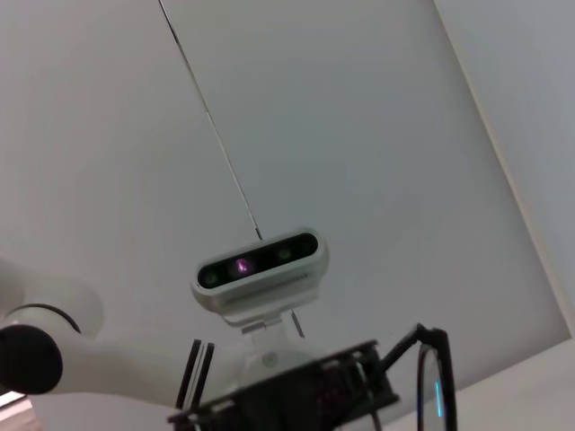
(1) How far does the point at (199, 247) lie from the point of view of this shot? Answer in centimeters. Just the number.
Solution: 74.6
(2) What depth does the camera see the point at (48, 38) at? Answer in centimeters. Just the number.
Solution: 72.4
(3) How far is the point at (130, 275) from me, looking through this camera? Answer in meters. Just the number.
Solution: 0.735
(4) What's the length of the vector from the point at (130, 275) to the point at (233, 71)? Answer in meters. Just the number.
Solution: 0.311
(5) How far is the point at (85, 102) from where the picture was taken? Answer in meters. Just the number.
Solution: 0.730
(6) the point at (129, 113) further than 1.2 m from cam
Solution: No.
